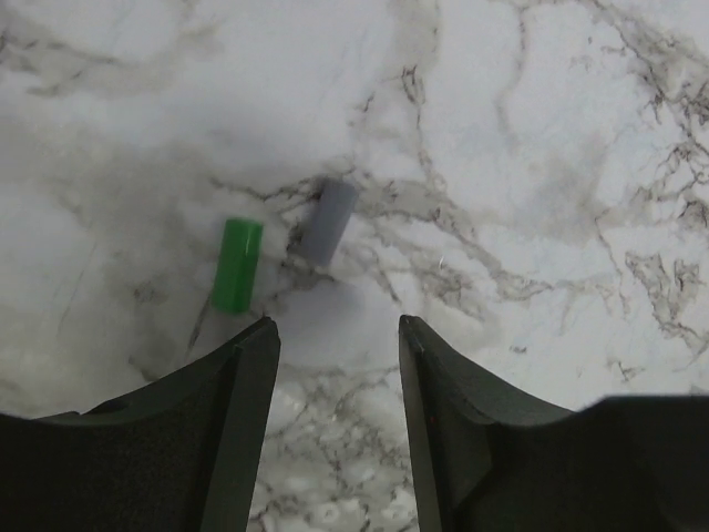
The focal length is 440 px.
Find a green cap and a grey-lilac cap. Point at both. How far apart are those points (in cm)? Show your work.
Green cap: pixel (237, 264), depth ≈ 13.9 cm
Grey-lilac cap: pixel (325, 222), depth ≈ 15.6 cm
Difference in the image plane ≈ 3.1 cm
Depth difference = 15.6 − 13.9 = 1.7 cm
Straight-line distance = √(difference in the image plane² + depth difference²) = √(3.1² + 1.7²) = 3.5 cm
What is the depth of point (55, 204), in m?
0.125
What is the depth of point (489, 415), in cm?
6.7
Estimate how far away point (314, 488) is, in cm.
17.7
